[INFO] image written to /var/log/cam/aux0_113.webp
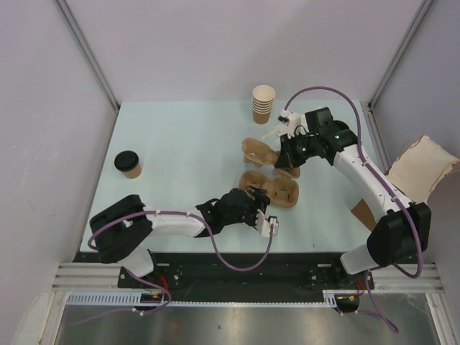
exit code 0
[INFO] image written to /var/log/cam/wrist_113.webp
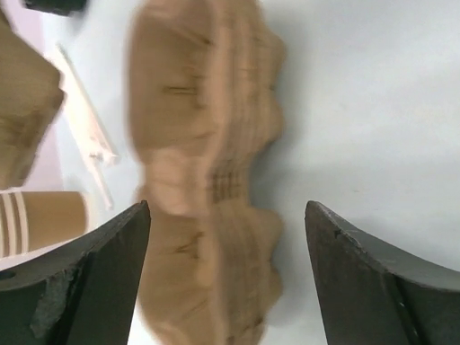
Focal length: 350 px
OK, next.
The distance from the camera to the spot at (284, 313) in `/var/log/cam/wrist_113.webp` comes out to 22.8 cm.
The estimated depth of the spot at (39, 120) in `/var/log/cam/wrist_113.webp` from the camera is 16.5 cm.
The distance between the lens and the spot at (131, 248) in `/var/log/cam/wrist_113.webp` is 12.6 cm.
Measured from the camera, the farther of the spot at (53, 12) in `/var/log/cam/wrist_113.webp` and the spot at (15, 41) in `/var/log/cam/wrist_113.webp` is the spot at (53, 12) in `/var/log/cam/wrist_113.webp`.
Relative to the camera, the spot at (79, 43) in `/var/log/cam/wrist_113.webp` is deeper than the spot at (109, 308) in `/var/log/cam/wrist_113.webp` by 37.2 cm.
